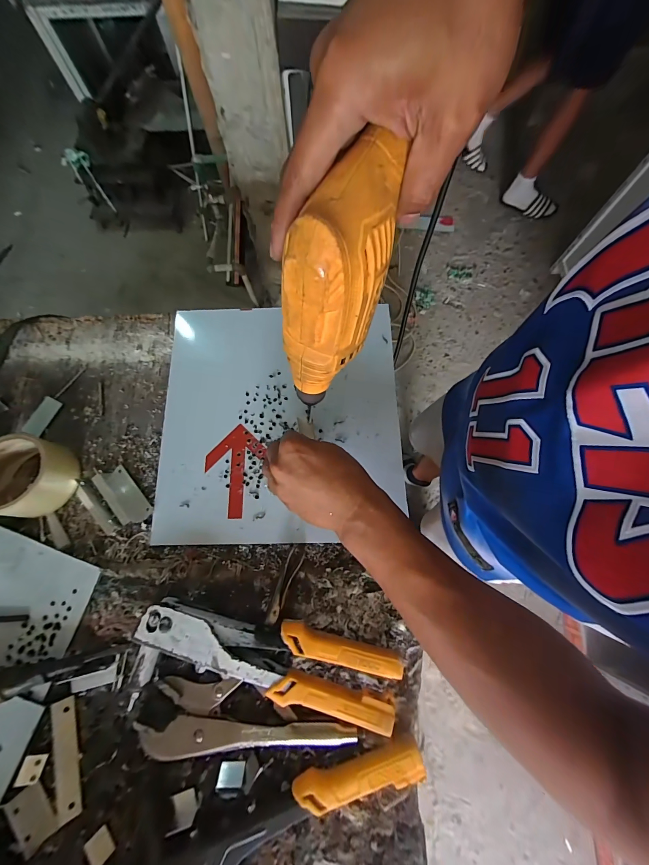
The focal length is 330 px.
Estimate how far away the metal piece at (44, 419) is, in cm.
41.1
